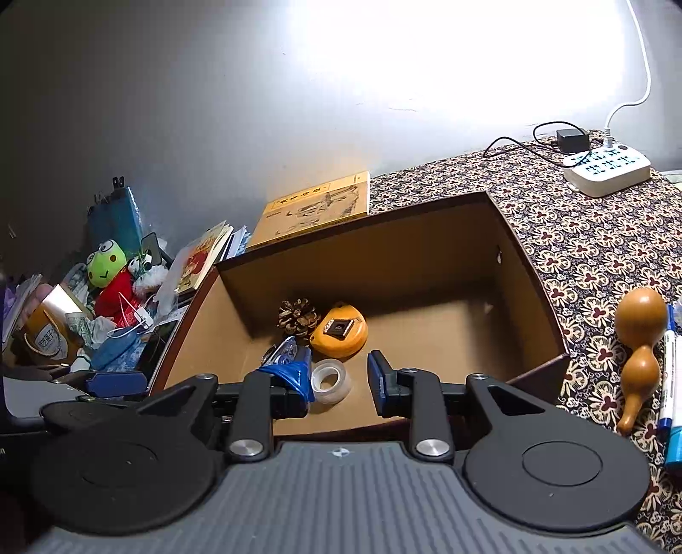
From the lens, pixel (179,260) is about 663 millimeters away.
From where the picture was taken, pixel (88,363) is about 539 millimeters away.
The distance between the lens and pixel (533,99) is 490 millimeters.
